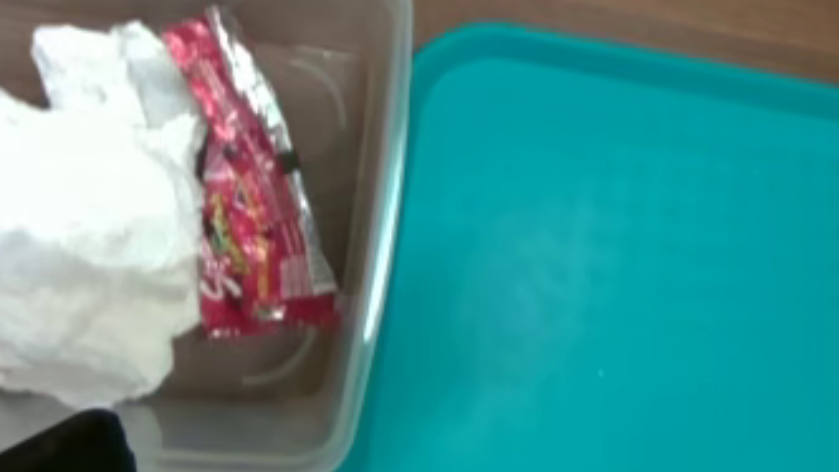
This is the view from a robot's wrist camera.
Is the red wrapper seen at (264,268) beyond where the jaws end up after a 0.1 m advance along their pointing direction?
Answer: Yes.
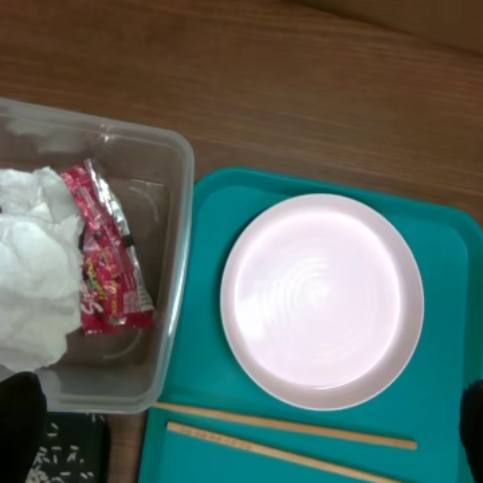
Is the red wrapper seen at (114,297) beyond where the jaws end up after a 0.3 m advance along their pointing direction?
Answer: No.
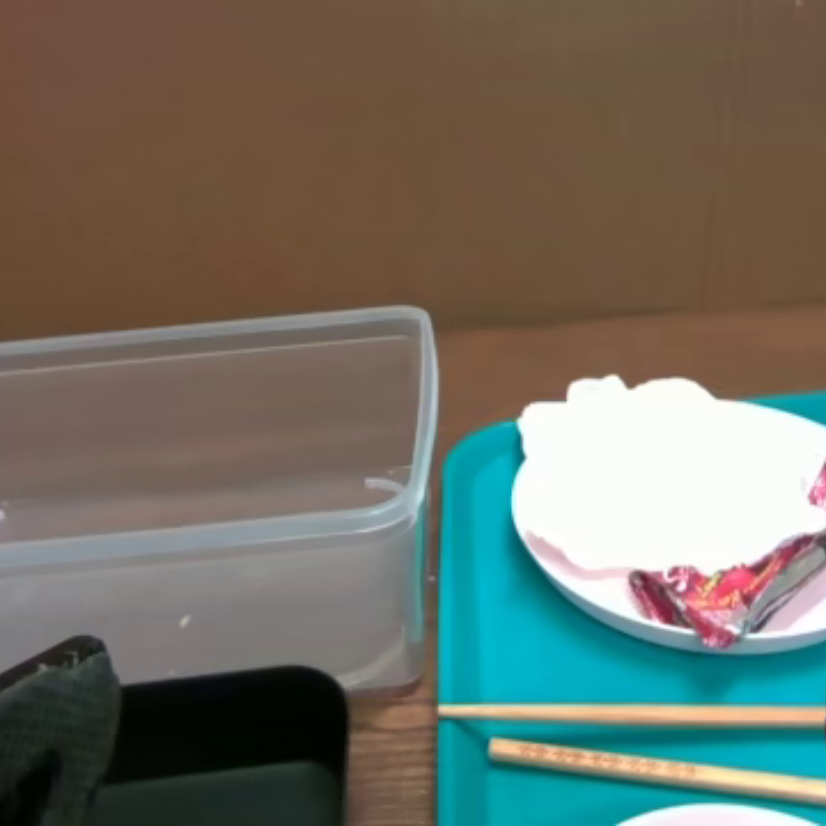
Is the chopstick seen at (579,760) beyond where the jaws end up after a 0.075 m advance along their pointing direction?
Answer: Yes.
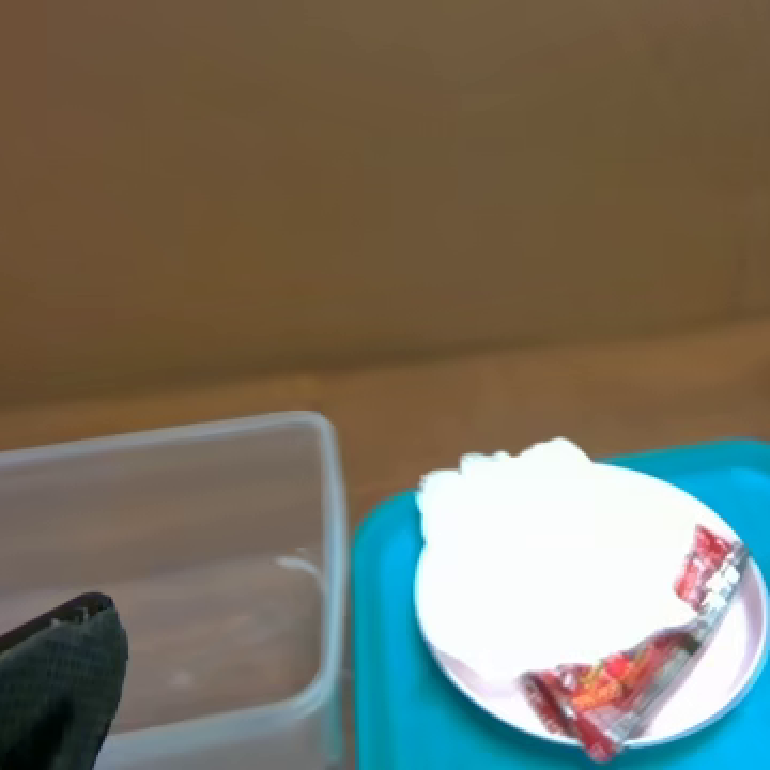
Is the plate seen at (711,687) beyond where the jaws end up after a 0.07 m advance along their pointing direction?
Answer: Yes.
